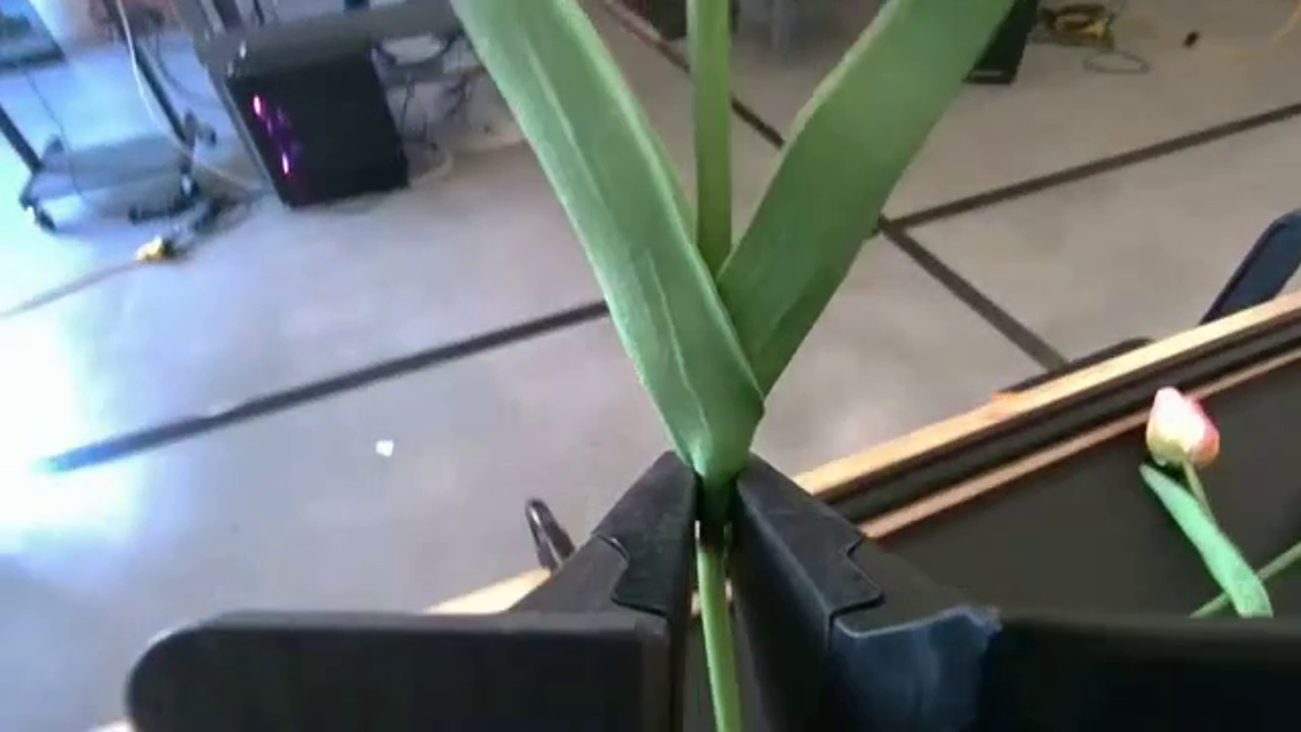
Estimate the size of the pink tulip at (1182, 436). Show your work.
Actual size ≈ 4.0 cm
Edge pixels: (1181, 463), (1185, 396)
Size in the image = √((1185 − 1181)² + (463 − 396)²) = 67 px
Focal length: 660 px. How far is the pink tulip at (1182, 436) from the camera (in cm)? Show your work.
Distance = focal length × actual size / size in the image = 660 × 4.0 / 67 = 39.4 cm
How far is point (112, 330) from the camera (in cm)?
212.8
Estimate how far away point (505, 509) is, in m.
1.491
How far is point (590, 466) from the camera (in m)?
1.563
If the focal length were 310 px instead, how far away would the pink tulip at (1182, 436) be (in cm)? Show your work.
Distance = focal length × actual size / size in the image = 310 × 4.0 / 67 = 18.5 cm
